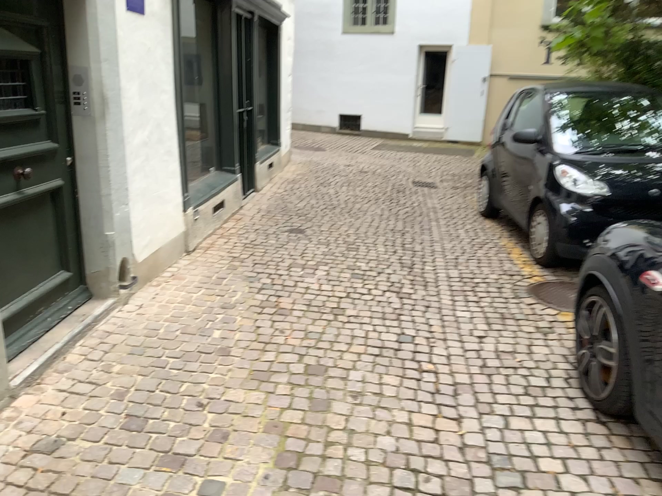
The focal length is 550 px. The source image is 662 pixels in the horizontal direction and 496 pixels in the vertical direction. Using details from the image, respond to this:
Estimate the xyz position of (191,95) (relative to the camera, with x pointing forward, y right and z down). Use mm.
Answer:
(4391, -1064, -1213)

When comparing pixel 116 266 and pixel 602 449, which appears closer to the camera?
pixel 602 449

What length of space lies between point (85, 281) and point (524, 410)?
253 centimetres

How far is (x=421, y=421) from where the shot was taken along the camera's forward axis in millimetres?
2539

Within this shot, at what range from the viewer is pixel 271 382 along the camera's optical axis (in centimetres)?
279

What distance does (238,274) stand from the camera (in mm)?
4215

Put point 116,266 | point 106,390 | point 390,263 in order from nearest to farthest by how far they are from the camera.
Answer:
1. point 106,390
2. point 116,266
3. point 390,263

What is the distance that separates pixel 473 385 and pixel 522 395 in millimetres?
242

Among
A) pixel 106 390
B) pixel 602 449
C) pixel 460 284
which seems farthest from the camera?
pixel 460 284

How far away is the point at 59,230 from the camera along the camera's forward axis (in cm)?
305

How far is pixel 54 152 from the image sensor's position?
2896 millimetres

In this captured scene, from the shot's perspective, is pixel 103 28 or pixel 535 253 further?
pixel 535 253

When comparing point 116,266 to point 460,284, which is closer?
point 116,266

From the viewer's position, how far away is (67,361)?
280 cm

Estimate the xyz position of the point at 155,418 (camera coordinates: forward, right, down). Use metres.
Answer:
(2.44, -0.75, 0.75)

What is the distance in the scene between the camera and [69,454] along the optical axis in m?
2.19

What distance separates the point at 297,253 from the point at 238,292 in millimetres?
1025

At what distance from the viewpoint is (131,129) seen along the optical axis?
11.1 ft

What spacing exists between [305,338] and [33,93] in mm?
1925

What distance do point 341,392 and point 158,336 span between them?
3.78ft

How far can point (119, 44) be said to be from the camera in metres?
3.13

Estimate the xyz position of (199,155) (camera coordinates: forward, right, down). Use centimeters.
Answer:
(480, -110, -81)

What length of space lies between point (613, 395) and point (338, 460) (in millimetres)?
1399
